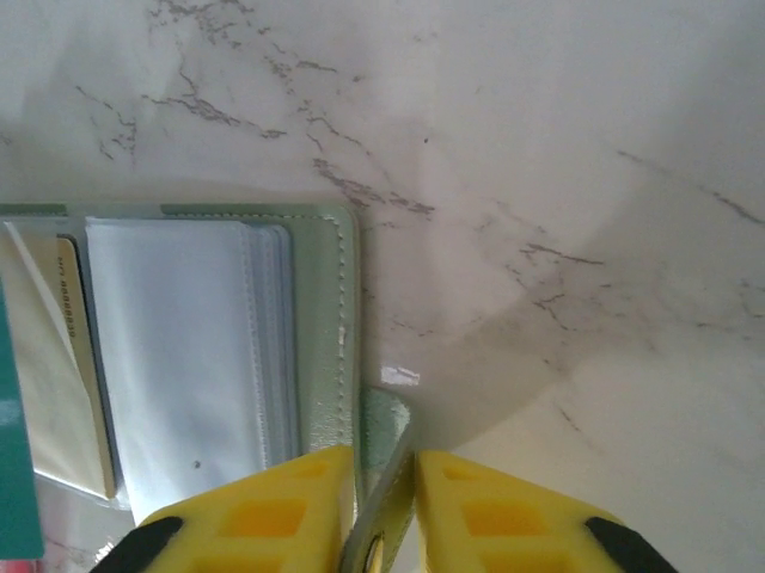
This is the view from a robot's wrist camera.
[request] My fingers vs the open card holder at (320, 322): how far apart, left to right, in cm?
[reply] 1.5 to the left
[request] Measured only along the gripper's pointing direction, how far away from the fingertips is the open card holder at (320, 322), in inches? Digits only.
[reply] 0.9
